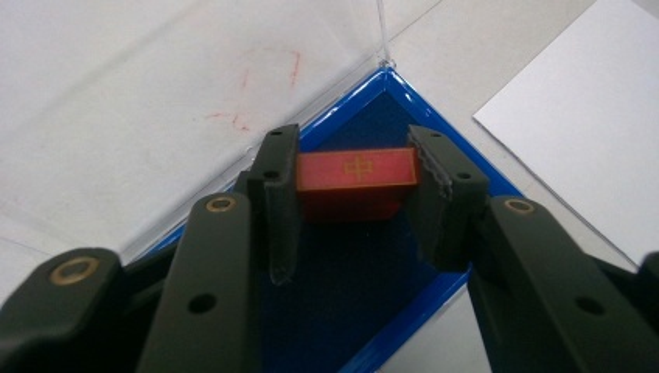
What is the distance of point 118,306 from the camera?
0.201 ft

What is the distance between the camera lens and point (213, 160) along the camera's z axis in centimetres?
14.7

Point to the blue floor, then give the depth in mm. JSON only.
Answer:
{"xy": [350, 272], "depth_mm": 121}

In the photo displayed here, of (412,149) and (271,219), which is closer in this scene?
(271,219)

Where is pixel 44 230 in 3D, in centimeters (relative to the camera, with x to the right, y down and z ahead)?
(-11.9, 1.8, 14.0)

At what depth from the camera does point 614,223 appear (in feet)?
0.450

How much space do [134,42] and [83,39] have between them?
0.025 metres

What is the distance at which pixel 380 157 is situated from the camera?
102 millimetres

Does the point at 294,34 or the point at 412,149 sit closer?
the point at 412,149

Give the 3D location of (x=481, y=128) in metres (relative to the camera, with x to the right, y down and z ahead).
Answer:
(0.067, -0.026, 0.148)

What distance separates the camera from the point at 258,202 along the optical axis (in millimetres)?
82

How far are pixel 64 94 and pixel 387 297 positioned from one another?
169 mm

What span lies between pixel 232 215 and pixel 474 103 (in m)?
0.125

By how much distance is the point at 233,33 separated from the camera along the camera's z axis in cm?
16.3

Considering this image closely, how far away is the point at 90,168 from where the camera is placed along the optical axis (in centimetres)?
14.7

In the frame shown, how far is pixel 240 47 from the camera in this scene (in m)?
0.161

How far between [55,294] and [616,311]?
8.9cm

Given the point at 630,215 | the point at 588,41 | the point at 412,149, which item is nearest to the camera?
the point at 412,149
